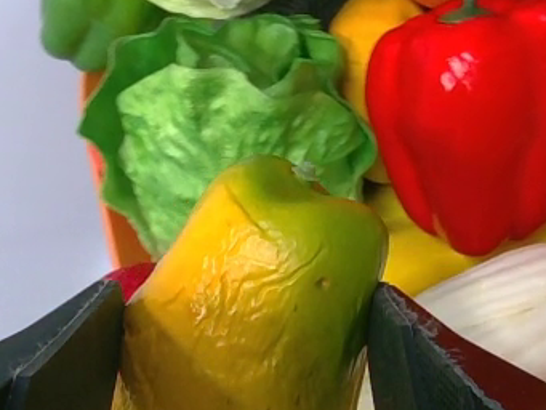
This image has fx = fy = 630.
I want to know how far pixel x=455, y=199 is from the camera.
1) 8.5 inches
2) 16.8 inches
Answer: 1
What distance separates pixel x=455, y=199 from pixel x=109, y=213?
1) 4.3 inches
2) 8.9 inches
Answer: 2
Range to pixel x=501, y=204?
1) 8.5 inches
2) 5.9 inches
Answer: 1
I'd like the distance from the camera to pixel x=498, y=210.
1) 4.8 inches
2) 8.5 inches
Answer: 2
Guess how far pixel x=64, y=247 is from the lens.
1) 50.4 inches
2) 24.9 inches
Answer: 2
